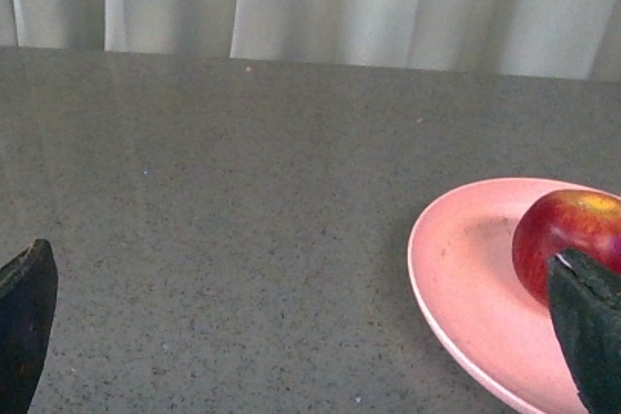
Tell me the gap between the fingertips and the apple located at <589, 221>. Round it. Roughly 34 cm.
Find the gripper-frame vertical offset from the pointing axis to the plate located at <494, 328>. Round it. 23 cm down.
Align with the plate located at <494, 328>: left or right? Right.
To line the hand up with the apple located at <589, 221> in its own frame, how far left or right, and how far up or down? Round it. 20 cm right, 16 cm down.
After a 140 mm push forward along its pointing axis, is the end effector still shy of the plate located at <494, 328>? Yes.
